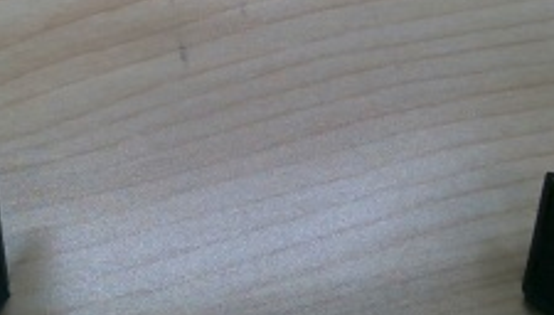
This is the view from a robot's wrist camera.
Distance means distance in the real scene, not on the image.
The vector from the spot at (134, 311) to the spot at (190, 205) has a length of 0.023 m.
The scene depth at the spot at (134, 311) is 0.095 m.
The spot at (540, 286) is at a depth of 0.094 m.
